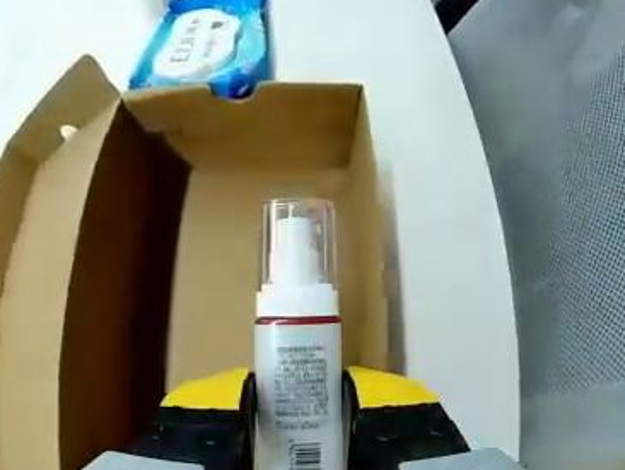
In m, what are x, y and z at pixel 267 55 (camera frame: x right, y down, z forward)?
(-0.041, -0.166, 0.304)

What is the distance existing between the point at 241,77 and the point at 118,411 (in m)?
0.256

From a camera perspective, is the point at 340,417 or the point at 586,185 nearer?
the point at 340,417

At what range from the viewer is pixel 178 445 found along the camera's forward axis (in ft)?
0.221

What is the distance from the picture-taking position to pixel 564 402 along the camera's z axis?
7.68 inches

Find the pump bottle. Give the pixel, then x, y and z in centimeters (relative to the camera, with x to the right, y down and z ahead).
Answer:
(296, 370), at (-0.5, 4.2, 10.6)

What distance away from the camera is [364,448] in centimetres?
7.1

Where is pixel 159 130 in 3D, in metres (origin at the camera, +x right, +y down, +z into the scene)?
(-0.104, -0.070, 0.222)

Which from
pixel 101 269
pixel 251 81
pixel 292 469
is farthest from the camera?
pixel 251 81

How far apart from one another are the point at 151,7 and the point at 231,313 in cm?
36.8

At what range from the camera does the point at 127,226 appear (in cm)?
20.6

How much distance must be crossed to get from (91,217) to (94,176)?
23 mm

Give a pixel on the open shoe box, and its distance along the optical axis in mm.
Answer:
[204, 301], 239 mm

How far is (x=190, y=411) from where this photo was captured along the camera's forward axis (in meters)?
0.082

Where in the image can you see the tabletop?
(0,26)

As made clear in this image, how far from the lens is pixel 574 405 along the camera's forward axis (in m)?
0.185

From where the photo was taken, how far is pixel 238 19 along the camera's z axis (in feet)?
1.000

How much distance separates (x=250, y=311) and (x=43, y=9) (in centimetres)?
59.6

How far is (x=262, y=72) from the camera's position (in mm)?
295

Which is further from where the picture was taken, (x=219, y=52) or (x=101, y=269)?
(x=219, y=52)
